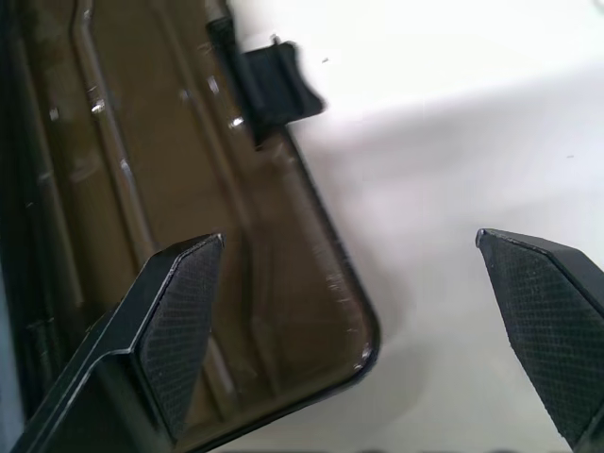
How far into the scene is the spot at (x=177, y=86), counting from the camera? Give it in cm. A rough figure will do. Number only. 13
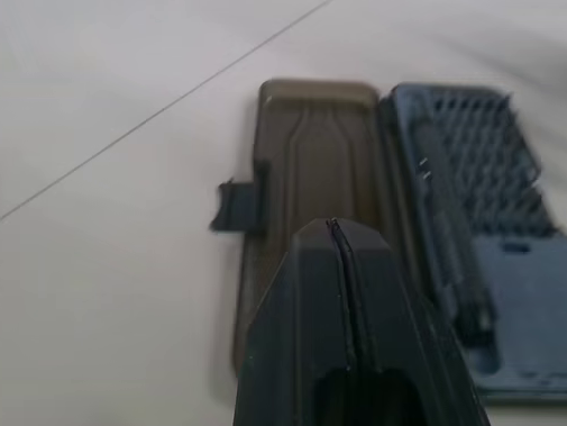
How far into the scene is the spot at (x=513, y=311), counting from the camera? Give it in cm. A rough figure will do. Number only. 19
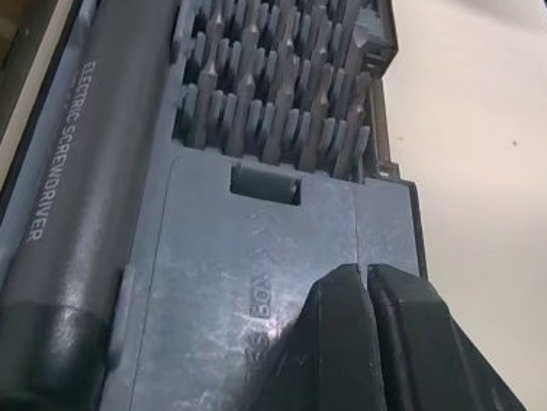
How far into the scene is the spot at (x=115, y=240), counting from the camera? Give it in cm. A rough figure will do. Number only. 9
